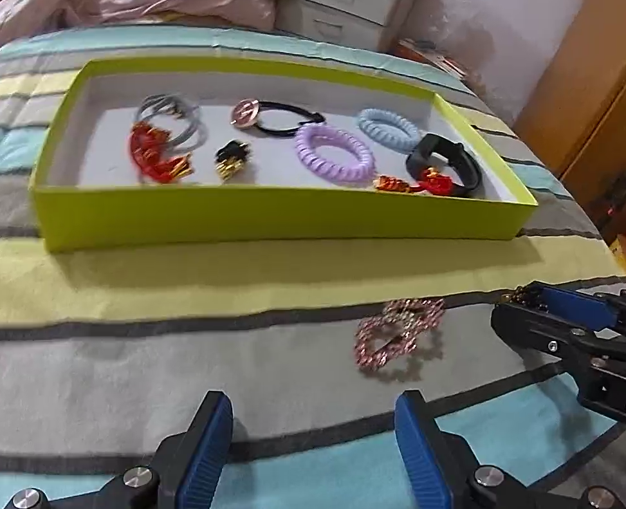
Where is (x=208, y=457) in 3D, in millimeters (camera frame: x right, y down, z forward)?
(-27, 50, 87)

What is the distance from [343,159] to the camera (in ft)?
0.82

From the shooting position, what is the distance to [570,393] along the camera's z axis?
0.558 ft

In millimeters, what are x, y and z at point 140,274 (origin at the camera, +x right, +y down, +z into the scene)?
(-71, 7, 153)

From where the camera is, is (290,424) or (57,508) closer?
(57,508)

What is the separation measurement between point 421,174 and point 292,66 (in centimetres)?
12.6

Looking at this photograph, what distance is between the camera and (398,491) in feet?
0.39

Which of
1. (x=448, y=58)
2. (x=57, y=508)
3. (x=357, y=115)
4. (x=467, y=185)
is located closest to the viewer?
(x=57, y=508)

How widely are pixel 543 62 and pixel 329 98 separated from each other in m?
1.60

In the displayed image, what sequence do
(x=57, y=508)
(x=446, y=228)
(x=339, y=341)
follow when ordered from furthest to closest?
1. (x=446, y=228)
2. (x=339, y=341)
3. (x=57, y=508)

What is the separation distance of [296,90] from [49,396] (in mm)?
260

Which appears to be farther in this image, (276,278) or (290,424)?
(276,278)

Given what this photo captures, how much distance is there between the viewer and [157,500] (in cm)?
6.7

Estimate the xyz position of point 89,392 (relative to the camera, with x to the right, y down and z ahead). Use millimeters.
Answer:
(-77, 45, 114)

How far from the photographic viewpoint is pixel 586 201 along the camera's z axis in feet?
2.90

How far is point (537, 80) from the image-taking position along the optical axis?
1405 millimetres

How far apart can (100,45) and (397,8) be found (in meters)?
1.11

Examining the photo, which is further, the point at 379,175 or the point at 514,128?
the point at 514,128

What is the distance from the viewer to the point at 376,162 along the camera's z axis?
0.26 metres

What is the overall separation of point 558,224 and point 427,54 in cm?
137.0

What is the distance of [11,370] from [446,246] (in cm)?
22.4

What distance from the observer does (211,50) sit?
339 millimetres

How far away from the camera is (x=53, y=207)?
0.13m
